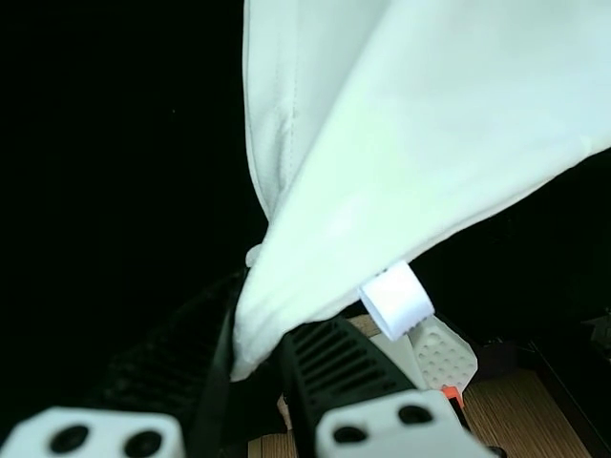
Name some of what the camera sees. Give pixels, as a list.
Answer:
- shirt (410, 125)

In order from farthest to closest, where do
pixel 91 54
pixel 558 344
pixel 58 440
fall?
pixel 558 344, pixel 91 54, pixel 58 440

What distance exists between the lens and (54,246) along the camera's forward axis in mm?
237

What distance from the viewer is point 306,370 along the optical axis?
95mm

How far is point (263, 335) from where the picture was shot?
11.1 centimetres

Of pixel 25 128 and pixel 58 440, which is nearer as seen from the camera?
pixel 58 440

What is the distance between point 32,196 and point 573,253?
0.303 metres

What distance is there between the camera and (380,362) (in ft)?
0.305

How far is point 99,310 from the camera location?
0.256m

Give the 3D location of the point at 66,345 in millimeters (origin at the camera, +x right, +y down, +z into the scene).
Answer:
(-140, 76, 268)

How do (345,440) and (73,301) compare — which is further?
(73,301)

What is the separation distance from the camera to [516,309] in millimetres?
274

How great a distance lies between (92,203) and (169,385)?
168 millimetres

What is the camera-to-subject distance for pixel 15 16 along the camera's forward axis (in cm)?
18.6

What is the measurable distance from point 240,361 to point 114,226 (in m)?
0.148

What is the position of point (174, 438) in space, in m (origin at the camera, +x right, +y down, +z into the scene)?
(-0.020, 0.035, 0.071)

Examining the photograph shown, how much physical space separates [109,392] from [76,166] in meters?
0.167

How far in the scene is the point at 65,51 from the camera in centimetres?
19.3
